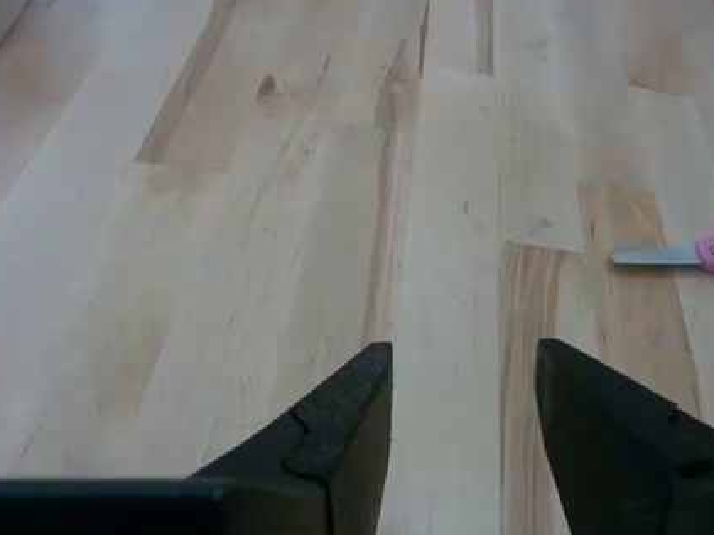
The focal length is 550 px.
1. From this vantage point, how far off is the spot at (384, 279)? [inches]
9 in
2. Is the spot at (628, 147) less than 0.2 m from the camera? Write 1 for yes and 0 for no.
0
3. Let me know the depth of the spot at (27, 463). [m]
0.19 m
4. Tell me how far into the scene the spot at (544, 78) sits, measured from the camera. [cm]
32 cm
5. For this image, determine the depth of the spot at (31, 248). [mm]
237 mm
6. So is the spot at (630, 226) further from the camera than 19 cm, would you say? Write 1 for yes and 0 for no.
1
